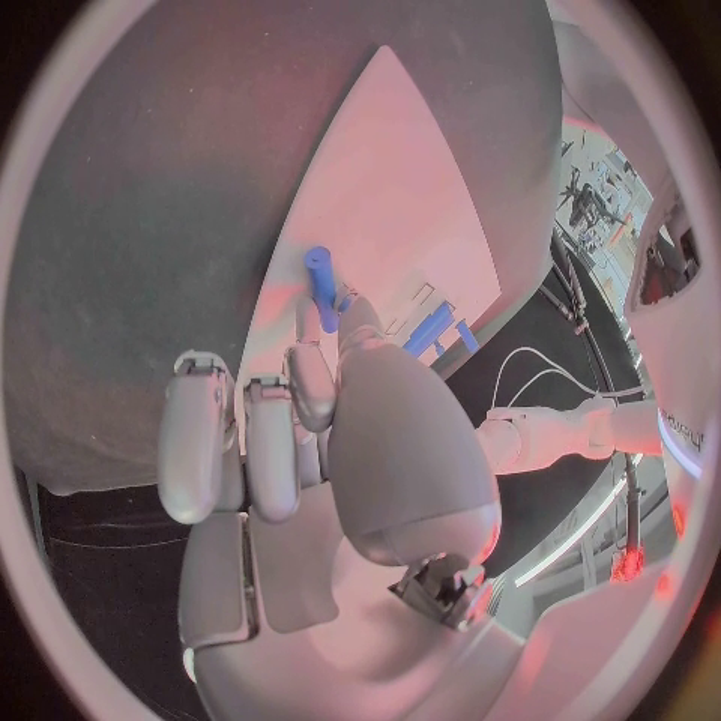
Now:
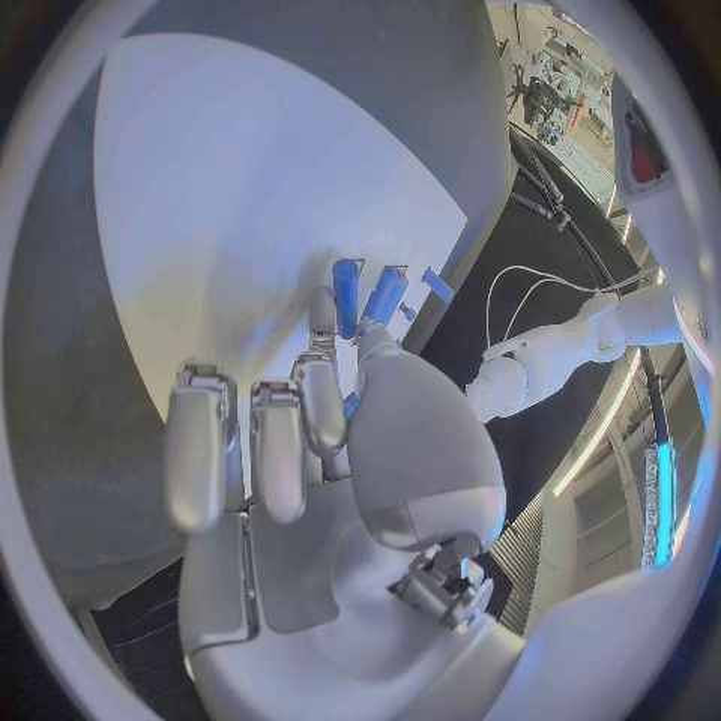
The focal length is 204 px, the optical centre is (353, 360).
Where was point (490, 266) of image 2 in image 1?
[509, 342]
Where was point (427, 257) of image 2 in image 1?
[463, 309]
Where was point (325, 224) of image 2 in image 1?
[422, 253]
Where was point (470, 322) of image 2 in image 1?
[479, 385]
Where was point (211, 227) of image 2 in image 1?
[372, 215]
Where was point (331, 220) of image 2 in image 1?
[426, 252]
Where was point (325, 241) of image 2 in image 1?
[417, 263]
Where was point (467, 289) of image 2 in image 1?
[484, 354]
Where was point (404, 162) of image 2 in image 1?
[476, 234]
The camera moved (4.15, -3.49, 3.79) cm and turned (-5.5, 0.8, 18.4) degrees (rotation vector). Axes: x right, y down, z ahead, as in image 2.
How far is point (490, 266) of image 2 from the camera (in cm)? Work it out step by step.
In image 1: (509, 342)
Lens distortion: too large to triangulate
Depth ≈ 62.3 cm
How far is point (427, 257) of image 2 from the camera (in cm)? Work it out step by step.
In image 1: (463, 309)
Lens distortion: too large to triangulate
Depth ≈ 23.5 cm
